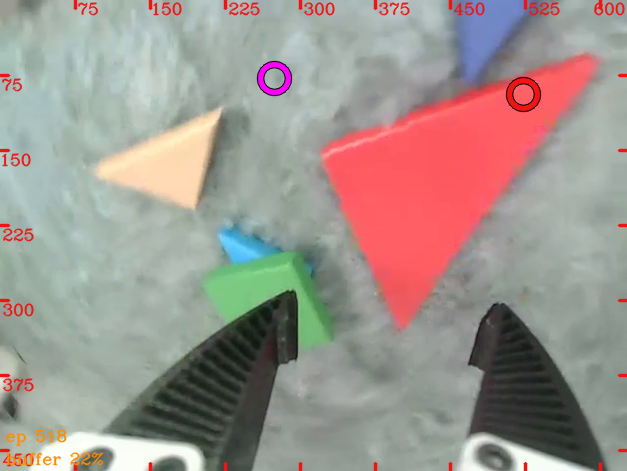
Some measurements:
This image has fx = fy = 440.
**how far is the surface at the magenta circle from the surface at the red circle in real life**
Around 2.6 inches

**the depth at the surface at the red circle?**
Around 4.2 inches

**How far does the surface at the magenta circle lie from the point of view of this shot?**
Around 5.0 inches

